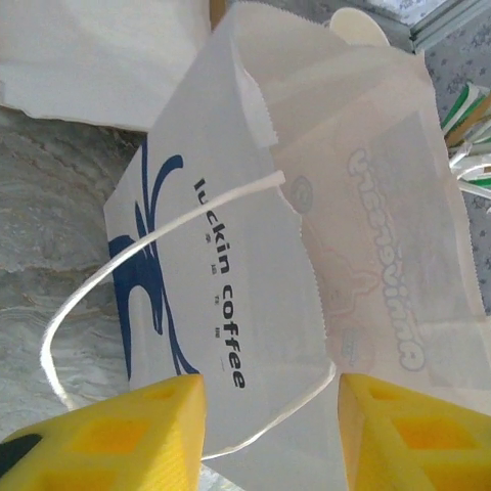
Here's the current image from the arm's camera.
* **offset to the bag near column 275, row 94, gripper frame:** right: 0.1 inches, up: 2.0 inches, forward: 7.1 inches
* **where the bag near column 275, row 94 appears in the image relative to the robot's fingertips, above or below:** above
